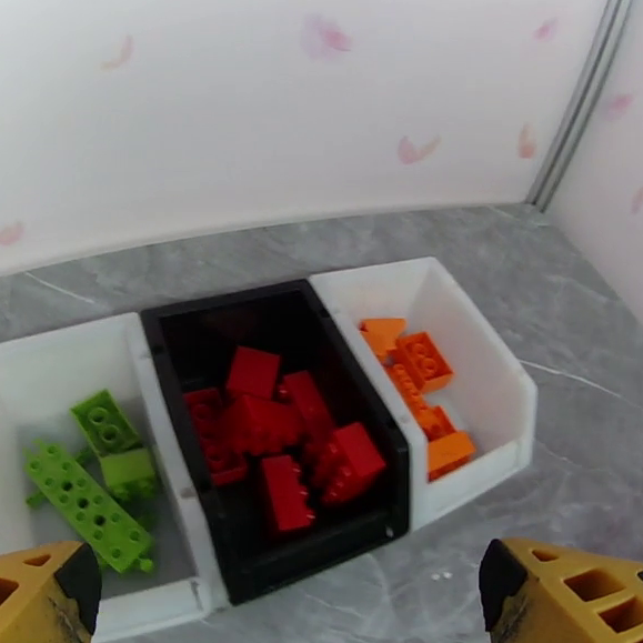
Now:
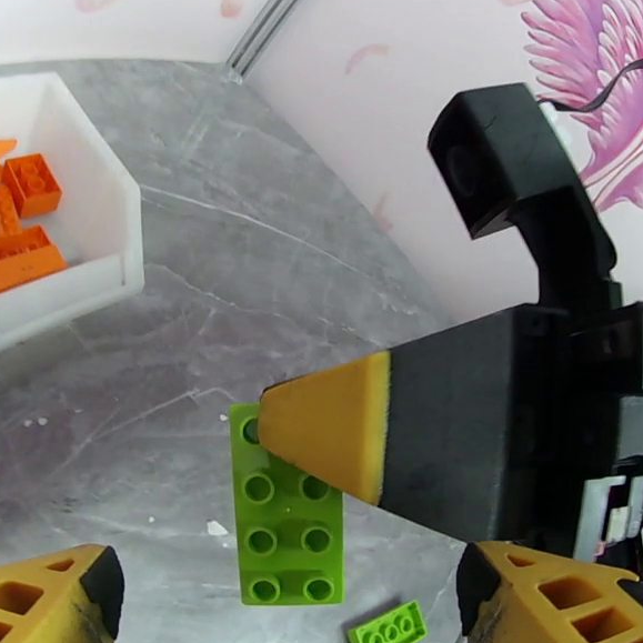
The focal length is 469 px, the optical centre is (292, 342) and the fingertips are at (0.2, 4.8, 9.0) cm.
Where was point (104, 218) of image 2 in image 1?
[502, 407]
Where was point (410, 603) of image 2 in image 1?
out of view
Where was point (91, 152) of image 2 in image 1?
[488, 346]
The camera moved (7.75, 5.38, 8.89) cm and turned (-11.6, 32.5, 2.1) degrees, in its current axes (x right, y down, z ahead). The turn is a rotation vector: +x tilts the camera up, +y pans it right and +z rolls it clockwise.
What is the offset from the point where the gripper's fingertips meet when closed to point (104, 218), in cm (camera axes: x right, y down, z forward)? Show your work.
Same point in image 1: (502, 407)
Lens distortion: too large to triangulate
Depth ≈ 27.1 cm
Right of the camera ≈ -11.9 cm
Down from the camera ≈ -7.8 cm
Offset = (right, down, depth) - fingertips = (-11.9, -7.8, 27.1) - (0.2, 4.8, 9.0) = (-12.1, -12.6, 18.1) cm
Is that point where the fingertips would close? no
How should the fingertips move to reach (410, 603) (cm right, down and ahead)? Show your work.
Same point in image 1: out of view, so can't triangulate
Depth ≈ 29.3 cm
Right of the camera ≈ 8.6 cm
Down from the camera ≈ 19.1 cm
Offset = (right, down, depth) - fingertips = (8.6, 19.1, 29.3) - (0.2, 4.8, 9.0) = (8.4, 14.3, 20.3) cm
Is that point where the fingertips would close? no
